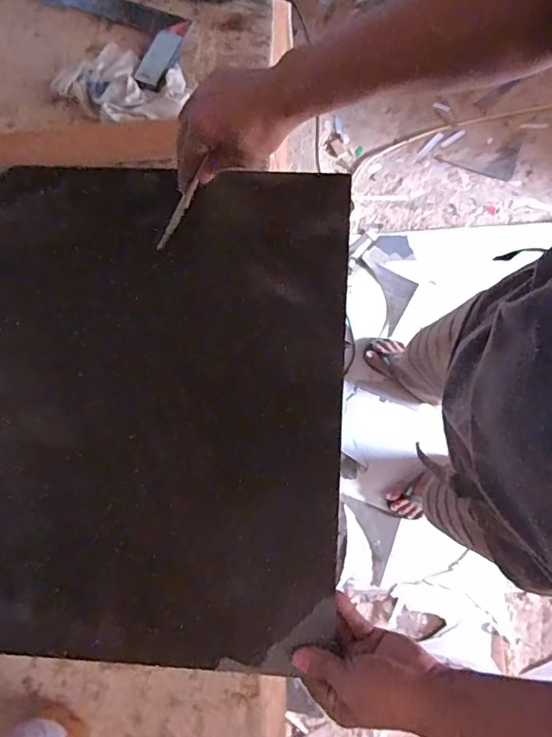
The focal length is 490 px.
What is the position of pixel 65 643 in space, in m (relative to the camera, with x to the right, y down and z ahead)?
(-0.205, 0.270, 0.536)

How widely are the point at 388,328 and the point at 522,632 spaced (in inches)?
31.88

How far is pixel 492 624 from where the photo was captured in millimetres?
1223

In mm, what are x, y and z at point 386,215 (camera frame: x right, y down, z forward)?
(332, -454, 1395)

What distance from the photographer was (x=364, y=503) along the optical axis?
1.31 metres

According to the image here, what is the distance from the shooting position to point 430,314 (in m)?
1.32

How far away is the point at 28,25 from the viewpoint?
2.280ft

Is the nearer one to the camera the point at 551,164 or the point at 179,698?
the point at 179,698

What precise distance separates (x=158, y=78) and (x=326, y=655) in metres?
0.72

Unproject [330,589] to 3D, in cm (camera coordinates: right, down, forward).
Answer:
(5.9, 22.4, 52.6)

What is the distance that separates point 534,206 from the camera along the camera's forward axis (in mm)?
1343

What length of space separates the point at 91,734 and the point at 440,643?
936 millimetres

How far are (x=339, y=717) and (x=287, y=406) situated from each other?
29.7cm

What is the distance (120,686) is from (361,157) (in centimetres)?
138.7

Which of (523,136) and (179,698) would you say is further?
(523,136)

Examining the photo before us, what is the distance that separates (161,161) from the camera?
65.3 cm

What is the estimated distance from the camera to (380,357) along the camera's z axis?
133.8 cm

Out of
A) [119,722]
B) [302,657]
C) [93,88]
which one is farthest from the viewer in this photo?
[93,88]

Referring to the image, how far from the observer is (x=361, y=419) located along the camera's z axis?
133.7cm

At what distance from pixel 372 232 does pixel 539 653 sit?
114.8cm

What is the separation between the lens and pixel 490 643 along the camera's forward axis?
3.998 feet

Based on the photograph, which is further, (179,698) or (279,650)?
(179,698)

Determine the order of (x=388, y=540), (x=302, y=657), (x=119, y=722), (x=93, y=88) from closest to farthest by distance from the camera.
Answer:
1. (x=302, y=657)
2. (x=119, y=722)
3. (x=93, y=88)
4. (x=388, y=540)
